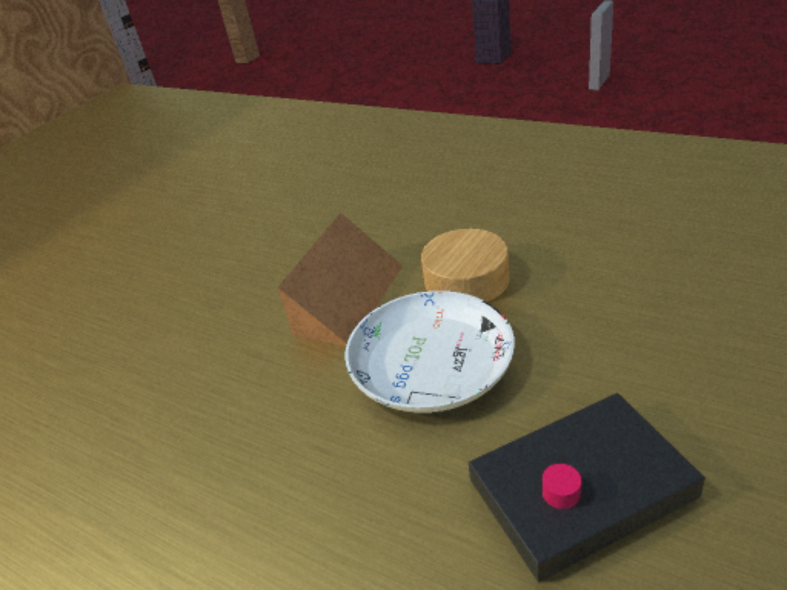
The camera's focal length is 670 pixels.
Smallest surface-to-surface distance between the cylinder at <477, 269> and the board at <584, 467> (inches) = 4
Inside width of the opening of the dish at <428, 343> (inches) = 3
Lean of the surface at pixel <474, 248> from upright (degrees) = 90
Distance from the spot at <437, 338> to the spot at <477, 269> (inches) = 2
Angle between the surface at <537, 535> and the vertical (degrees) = 90
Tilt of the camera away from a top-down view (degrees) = 52
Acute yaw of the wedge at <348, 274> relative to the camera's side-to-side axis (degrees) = 67
